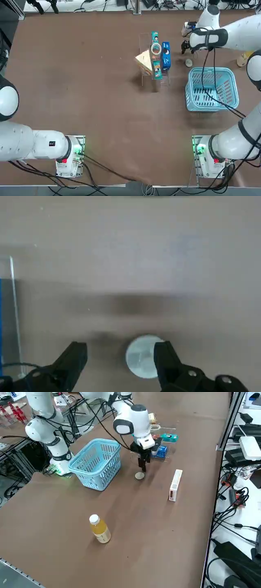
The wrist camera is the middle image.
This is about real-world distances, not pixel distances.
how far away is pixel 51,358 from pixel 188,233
259 millimetres

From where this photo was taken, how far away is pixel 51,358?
228 millimetres

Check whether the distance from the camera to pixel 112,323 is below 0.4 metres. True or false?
true

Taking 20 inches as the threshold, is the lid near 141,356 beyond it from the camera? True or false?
false

